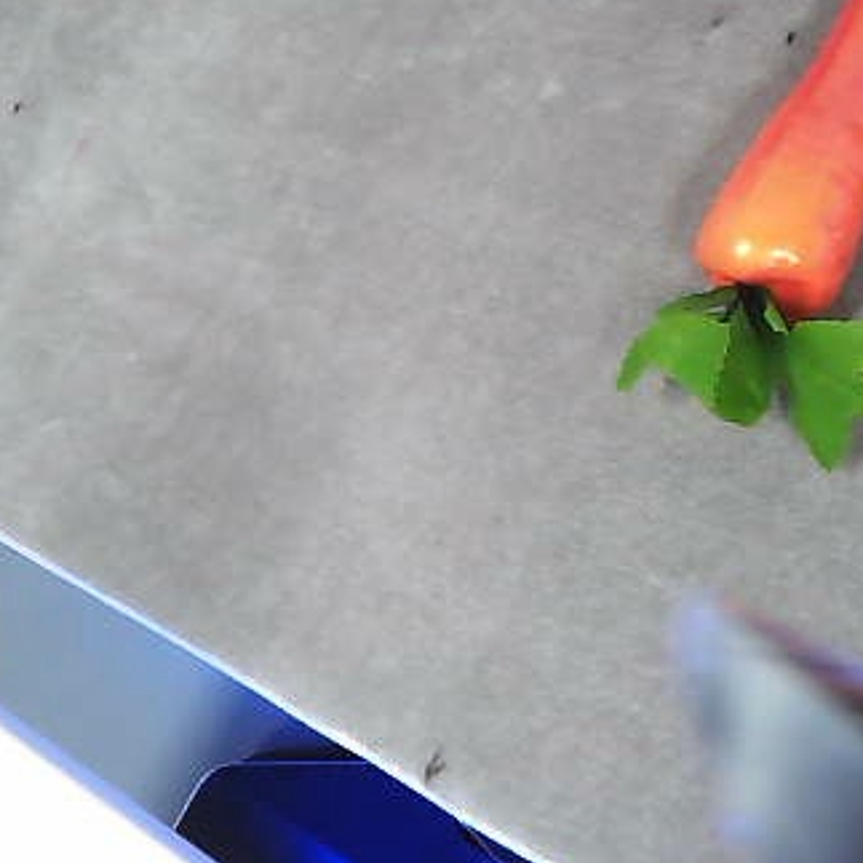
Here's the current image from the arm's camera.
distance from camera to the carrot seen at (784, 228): 324mm
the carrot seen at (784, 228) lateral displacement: right by 120mm
